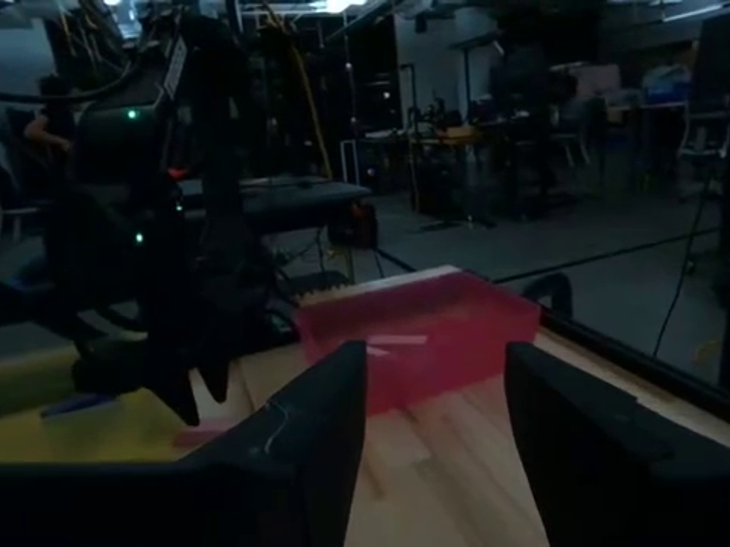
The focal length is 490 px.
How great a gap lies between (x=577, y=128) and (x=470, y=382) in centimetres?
467.0

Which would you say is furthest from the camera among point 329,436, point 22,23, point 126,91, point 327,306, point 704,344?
point 22,23

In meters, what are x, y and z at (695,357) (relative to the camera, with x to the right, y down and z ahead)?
(1.397, 0.356, 1.999)

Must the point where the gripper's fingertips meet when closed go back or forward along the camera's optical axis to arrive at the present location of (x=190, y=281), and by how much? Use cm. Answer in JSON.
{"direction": "forward", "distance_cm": 31.9}

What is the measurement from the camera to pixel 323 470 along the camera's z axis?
0.219 feet

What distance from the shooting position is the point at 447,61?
16.507 ft

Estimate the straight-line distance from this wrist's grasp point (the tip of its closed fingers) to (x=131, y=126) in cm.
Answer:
36.3

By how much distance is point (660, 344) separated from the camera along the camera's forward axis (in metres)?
2.143

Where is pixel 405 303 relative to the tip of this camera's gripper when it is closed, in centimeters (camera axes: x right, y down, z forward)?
(4.3, 2.4, 60.6)

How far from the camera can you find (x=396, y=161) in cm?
524.7

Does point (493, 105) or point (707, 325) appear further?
point (493, 105)

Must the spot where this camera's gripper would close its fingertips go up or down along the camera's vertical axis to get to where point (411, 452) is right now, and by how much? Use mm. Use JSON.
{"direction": "down", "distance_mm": 141}

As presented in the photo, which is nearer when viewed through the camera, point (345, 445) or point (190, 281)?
point (345, 445)

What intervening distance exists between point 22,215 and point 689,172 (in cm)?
544.9

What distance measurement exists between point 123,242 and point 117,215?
2.2 cm

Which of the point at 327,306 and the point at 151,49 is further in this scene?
the point at 327,306

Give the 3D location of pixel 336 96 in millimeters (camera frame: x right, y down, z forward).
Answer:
(-285, -1839, 5155)

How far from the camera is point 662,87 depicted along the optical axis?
446.4cm

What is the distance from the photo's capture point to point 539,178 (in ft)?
14.774

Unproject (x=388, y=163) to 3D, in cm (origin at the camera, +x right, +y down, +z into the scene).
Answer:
(25.8, -117.5, 527.4)

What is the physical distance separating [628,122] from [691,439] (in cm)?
541.3

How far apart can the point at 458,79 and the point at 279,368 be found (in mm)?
5047

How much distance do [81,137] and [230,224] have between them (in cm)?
24.8

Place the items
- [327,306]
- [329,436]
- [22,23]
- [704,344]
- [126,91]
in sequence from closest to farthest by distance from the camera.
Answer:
[329,436] → [126,91] → [327,306] → [704,344] → [22,23]

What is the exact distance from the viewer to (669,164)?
4432mm

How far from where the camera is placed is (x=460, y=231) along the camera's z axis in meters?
4.312

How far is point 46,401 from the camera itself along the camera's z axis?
23.27 inches
